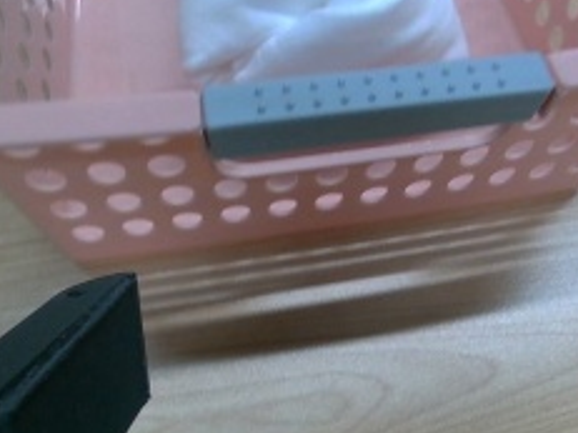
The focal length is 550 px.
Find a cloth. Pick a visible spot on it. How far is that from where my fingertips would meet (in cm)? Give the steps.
Where the fingertips would meet: at (386, 299), depth ≈ 11.4 cm
Cloth: at (324, 11), depth ≈ 16.0 cm
Forward = object depth − fingertip depth = 16.0 − 11.4 = 4.6 cm
Right of the fingertips ≈ -1.4 cm
Down from the fingertips ≈ -8.2 cm
Total distance = √(forward² + right² + down²) = √(4.6² + (-1.4)² + (-8.2)²) = 9.5 cm
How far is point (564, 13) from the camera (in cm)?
21.2
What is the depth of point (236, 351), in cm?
17.7
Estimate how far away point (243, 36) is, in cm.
16.5
